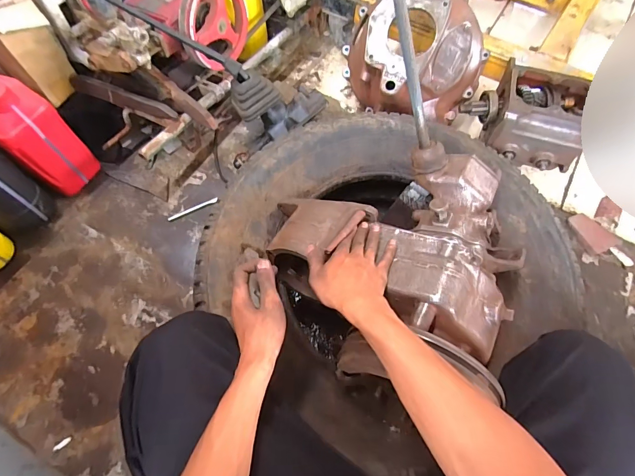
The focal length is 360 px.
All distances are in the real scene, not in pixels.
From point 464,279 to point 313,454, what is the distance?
0.289 meters

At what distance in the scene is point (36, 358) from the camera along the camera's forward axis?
73.1 cm

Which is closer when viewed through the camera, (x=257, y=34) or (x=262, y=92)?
(x=262, y=92)

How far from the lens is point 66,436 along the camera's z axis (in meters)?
0.674

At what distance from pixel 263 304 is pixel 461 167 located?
0.388 meters

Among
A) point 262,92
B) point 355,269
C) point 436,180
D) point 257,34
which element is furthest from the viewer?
point 257,34

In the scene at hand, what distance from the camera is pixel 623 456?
391 mm

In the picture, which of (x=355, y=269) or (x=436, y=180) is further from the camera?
(x=436, y=180)

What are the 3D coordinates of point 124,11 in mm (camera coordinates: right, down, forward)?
(-358, -424, 673)

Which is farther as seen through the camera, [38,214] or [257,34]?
[257,34]

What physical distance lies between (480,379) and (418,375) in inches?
4.92

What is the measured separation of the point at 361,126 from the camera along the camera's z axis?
2.465 feet

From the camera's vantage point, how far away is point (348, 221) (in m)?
0.556

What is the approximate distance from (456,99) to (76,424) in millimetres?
1084

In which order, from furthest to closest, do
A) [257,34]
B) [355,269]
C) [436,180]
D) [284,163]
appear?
[257,34]
[284,163]
[436,180]
[355,269]

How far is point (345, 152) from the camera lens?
0.755 metres

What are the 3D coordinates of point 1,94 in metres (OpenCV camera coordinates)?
(-0.556, -0.254, 0.650)

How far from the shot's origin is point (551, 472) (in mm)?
273

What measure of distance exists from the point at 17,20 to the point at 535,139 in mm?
1063

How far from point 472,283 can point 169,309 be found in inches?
23.64

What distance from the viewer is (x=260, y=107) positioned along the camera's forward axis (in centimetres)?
80.4

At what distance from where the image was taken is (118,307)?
0.768m

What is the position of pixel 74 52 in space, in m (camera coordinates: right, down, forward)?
(-0.548, -0.420, 0.824)
